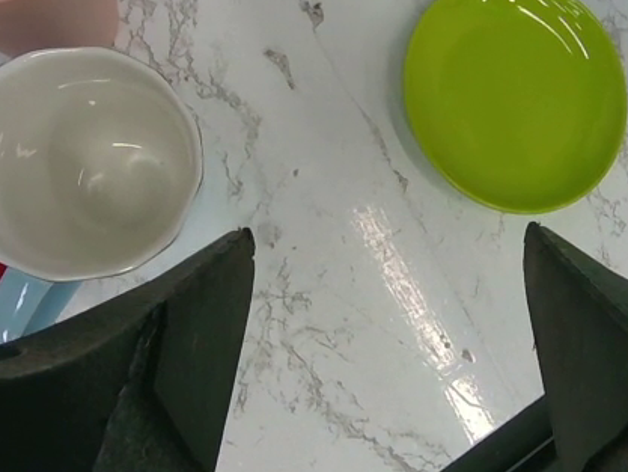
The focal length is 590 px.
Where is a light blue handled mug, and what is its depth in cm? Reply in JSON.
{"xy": [89, 160], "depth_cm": 30.3}
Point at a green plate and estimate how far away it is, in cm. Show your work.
Position in the image: (514, 73)
Edges: (431, 7), (601, 177)
Size in the image = sqrt((601 - 431)^2 + (177 - 7)^2) = 240 px
Real size: about 14.9 cm
Depth = focal length * real size / size in the image = 590 * 14.9 / 240 = 36.6 cm
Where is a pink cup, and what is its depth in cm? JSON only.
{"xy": [65, 8], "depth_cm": 22.3}
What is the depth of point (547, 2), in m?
0.375
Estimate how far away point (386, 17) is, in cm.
36.1
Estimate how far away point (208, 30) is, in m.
0.330
